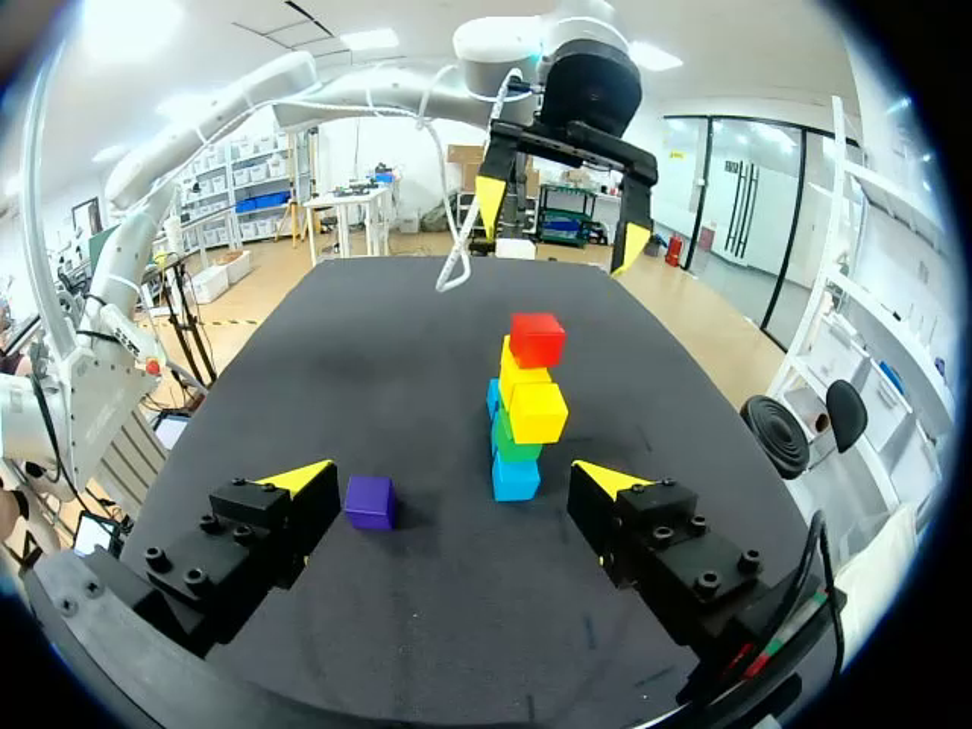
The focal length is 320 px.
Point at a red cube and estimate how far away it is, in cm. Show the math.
Location: (538, 337)
Endpoints: (511, 340), (564, 340)
Apparent size = 564 - 511 = 53 px
Actual size: about 3.7 cm
Distance from the camera = focal length * actual size / apparent size = 320 * 3.7 / 53 = 22.3 cm
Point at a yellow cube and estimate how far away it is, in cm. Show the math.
Location: (538, 409)
Endpoints: (538, 383), (538, 442)
Apparent size = 442 - 383 = 59 px
Actual size: about 3.9 cm
Distance from the camera = focal length * actual size / apparent size = 320 * 3.9 / 59 = 21.2 cm
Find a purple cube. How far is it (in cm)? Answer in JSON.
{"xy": [369, 504], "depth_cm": 19.1}
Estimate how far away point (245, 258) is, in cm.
265.9
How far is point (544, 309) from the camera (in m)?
0.512
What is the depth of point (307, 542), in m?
0.080
